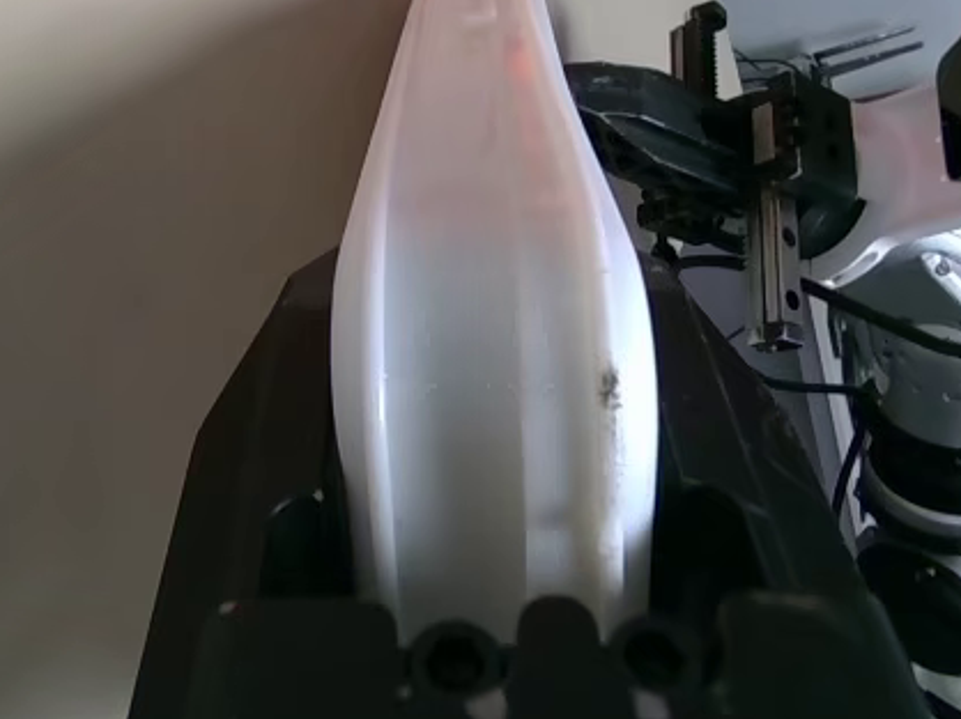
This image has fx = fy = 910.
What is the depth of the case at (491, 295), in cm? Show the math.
Physical size: about 2.9 cm
Opposite edges: (331, 308), (645, 283)
Size in the image = sqrt((645 - 331)^2 + (308 - 283)^2) = 315 px
Depth = focal length * physical size / size in the image = 910 * 2.9 / 315 = 8.4 cm
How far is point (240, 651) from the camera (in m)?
0.063
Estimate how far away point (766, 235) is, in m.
0.303
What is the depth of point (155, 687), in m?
0.064
